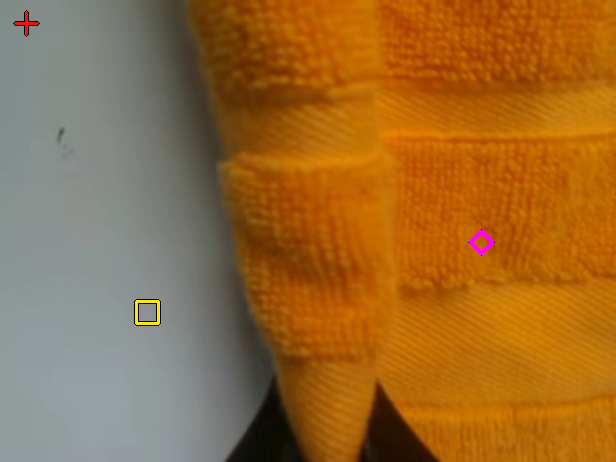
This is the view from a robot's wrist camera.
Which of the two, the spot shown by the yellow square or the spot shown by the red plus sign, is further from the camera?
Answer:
The spot shown by the yellow square.
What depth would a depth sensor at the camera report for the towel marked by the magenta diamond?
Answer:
Approx. 11.7 cm.
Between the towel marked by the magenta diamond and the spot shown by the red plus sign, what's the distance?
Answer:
Approx. 9.4 cm.
